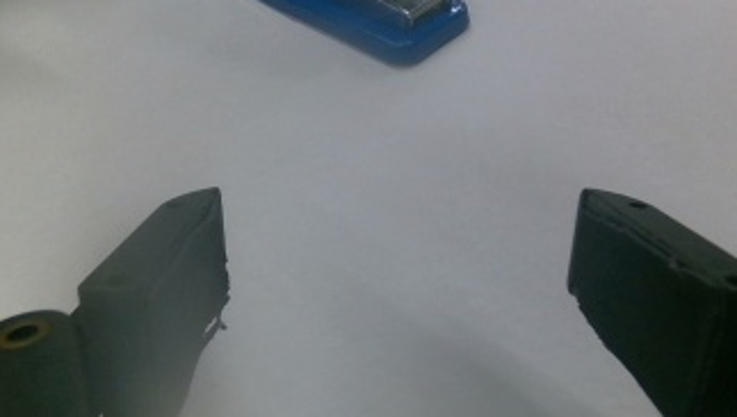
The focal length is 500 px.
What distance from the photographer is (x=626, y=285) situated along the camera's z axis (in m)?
0.08

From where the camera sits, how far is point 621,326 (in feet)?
0.27

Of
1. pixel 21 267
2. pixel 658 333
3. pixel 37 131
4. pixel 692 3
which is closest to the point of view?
pixel 658 333

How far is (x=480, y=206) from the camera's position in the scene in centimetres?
16.8

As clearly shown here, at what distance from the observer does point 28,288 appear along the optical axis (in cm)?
16.0

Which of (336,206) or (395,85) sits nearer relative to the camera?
(336,206)

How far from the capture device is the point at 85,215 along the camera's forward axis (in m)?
0.18

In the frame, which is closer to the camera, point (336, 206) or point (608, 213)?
point (608, 213)

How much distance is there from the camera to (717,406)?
0.07 m

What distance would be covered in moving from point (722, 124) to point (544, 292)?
10.2 centimetres

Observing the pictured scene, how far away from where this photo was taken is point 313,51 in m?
0.23

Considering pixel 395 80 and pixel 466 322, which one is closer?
pixel 466 322

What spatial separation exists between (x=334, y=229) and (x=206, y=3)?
0.558 ft

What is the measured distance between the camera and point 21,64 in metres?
0.24

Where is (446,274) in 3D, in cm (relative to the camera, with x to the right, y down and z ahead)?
(2.3, 2.0, 15.3)

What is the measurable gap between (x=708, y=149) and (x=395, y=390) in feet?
0.45

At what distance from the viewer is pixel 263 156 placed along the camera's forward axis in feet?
0.62

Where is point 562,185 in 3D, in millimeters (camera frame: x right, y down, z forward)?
(66, -8, 171)

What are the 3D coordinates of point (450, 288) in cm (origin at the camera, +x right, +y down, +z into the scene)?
(2.4, 2.4, 15.0)

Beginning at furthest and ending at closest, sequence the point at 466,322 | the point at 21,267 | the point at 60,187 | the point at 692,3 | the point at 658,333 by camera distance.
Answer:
1. the point at 692,3
2. the point at 60,187
3. the point at 21,267
4. the point at 466,322
5. the point at 658,333

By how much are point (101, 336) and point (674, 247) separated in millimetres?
82

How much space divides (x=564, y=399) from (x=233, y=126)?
151 mm

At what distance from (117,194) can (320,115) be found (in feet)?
0.27
